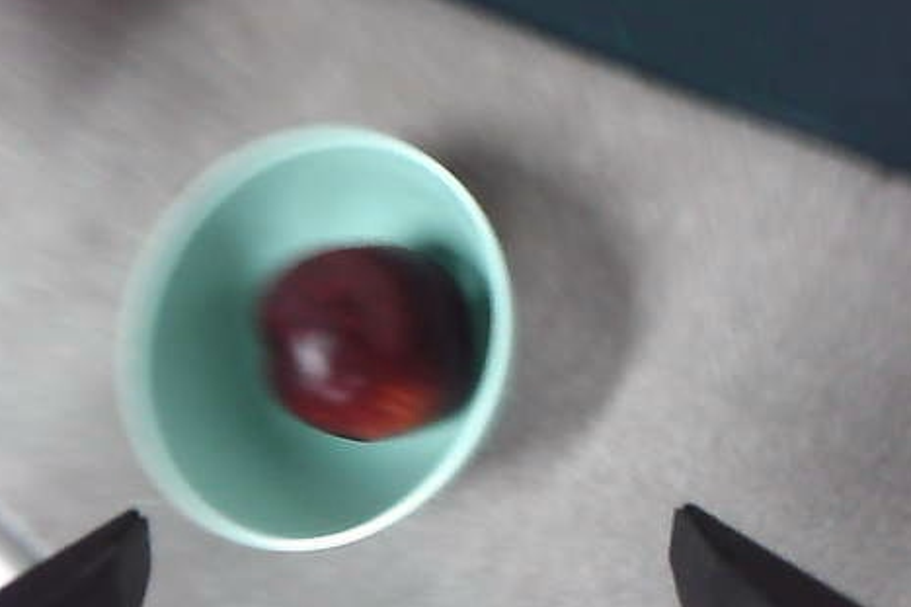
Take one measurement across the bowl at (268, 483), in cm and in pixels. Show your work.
Real size: about 12.3 cm
Opposite edges: (315, 127), (315, 549)
Size in the image = 549 - 127 = 422 px
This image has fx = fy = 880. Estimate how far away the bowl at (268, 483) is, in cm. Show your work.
Distance from the camera = focal length * real size / size in the image = 880 * 12.3 / 422 = 25.6 cm
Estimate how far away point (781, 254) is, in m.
0.26
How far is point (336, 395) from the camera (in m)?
0.24
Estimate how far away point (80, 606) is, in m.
0.10
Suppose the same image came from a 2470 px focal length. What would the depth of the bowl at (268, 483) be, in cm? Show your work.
Distance from the camera = focal length * real size / size in the image = 2470 * 12.3 / 422 = 72.0 cm
